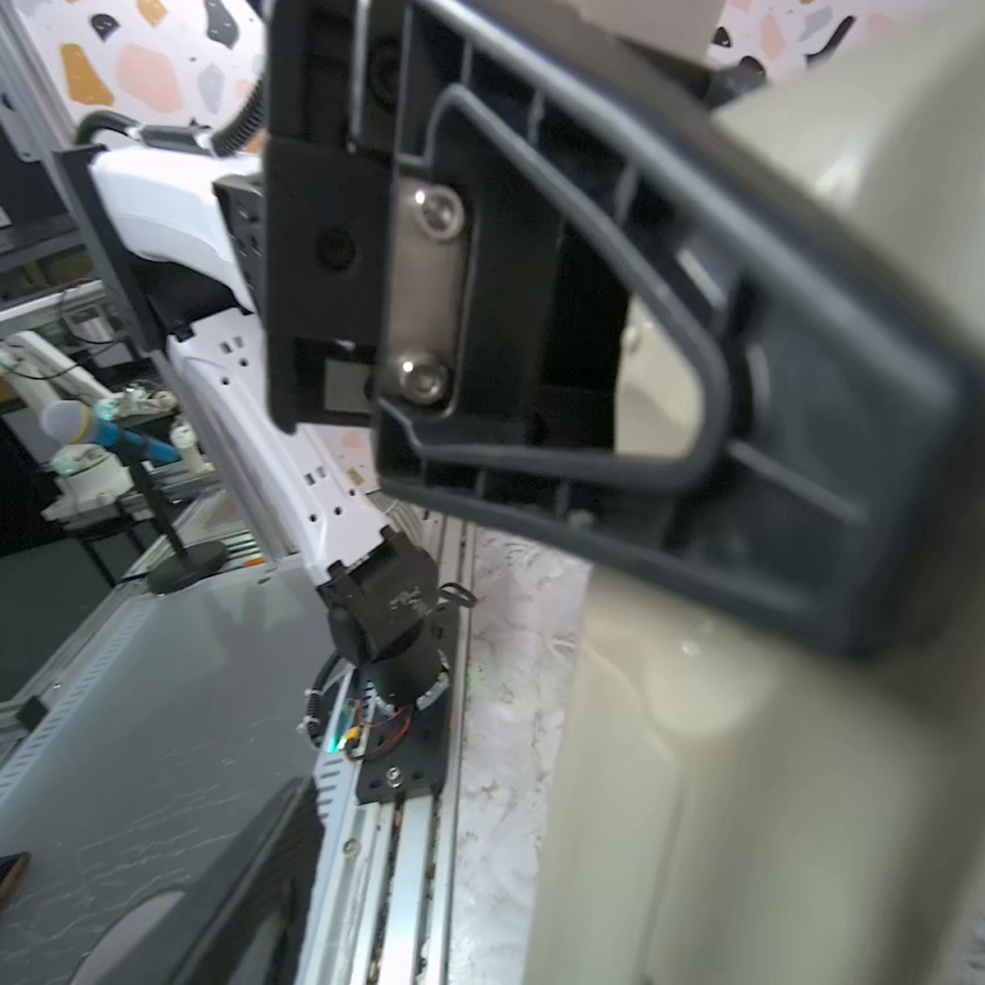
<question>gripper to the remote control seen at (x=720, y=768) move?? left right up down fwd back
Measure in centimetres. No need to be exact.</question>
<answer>right 2 cm, up 5 cm, back 3 cm</answer>
